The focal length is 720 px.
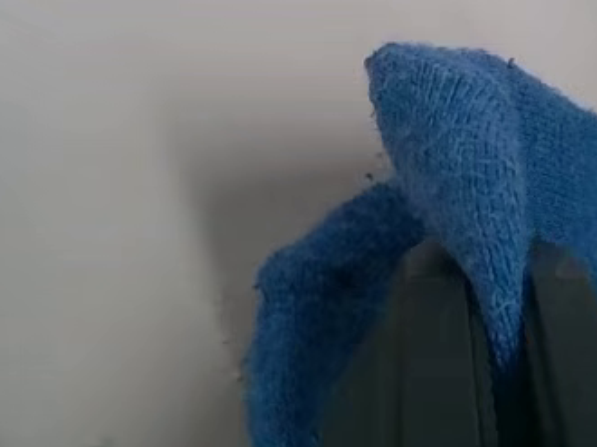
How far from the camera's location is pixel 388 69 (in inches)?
3.73

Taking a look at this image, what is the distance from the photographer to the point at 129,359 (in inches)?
4.11

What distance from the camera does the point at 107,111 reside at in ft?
0.433

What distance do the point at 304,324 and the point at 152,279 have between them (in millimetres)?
24

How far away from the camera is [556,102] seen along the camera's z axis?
104 mm

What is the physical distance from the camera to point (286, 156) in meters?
0.132

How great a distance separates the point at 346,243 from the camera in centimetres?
11.1

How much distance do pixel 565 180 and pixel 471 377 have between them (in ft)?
0.161

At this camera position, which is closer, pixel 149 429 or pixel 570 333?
pixel 570 333

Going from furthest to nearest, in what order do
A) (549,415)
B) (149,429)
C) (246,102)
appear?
(246,102) → (149,429) → (549,415)

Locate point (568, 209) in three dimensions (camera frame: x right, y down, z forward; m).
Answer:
(0.040, -0.002, 0.100)

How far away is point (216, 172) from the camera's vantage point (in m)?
0.127

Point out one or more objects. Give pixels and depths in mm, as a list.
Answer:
- beige table (69, 91): 133 mm

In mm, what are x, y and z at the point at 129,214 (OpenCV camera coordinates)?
(-26, -2, 119)

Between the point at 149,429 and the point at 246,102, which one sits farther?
the point at 246,102

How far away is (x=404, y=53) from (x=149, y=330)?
2.12 inches

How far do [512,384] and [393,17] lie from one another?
4.82 inches

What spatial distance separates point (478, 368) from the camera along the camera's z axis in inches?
2.55
